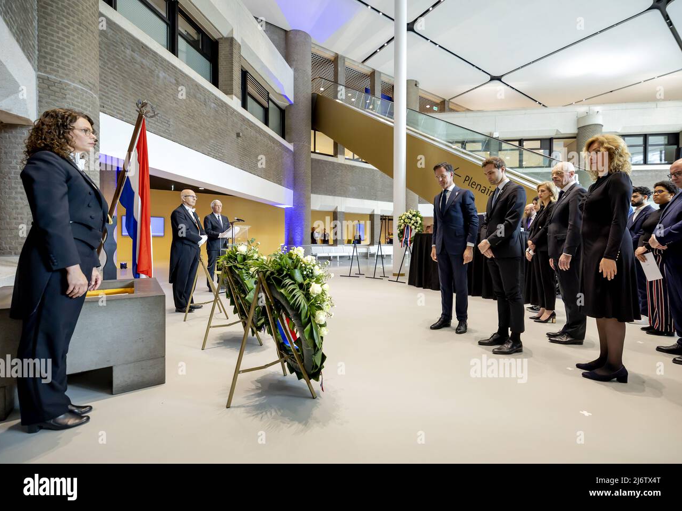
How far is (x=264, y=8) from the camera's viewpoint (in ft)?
41.7

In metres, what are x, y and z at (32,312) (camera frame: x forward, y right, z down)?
(1.86, -1.62, 0.30)

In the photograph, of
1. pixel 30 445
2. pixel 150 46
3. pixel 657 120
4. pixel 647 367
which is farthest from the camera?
pixel 657 120

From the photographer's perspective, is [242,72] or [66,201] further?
[242,72]

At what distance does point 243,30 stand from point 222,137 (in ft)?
12.1

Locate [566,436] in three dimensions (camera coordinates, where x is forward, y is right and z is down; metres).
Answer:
(1.96, 1.25, 1.01)

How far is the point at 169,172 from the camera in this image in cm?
726

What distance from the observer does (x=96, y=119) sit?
203 inches

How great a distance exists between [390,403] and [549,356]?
191 centimetres

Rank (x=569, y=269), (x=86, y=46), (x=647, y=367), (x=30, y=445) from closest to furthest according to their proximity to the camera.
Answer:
(x=30, y=445) < (x=647, y=367) < (x=569, y=269) < (x=86, y=46)

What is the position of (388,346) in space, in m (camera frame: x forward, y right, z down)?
(3.67, 0.49, 0.95)

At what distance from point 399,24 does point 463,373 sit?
10041mm

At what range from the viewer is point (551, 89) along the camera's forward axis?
705 inches

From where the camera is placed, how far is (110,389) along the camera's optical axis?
2600mm

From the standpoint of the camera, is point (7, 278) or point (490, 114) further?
point (490, 114)

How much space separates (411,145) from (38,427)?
10397 mm

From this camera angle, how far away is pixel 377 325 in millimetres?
4584

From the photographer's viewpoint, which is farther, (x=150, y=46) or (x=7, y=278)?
(x=150, y=46)

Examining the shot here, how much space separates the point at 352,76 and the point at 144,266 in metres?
16.9

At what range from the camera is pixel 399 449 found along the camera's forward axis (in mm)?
1835

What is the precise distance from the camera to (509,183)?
3.56m

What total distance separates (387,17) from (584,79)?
10.3 m

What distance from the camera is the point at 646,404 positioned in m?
2.37
